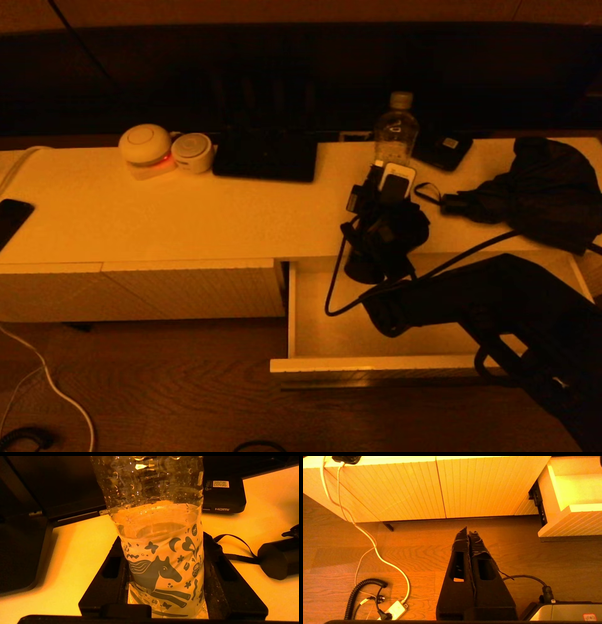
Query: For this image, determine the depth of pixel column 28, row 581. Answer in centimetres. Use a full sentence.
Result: The estimated depth of pixel column 28, row 581 from the camera is 18.0 cm.
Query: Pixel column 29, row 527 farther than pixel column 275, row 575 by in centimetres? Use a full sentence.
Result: Behind pixel column 275, row 575, at a greater camera distance, sits pixel column 29, row 527, by 7.2 cm.
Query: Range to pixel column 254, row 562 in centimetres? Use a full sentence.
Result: Pixel column 254, row 562 appears at a camera distance of 19.0 cm.
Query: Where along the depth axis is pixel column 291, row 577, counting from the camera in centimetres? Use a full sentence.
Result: The distance from the camera to pixel column 291, row 577 is 17.3 cm.
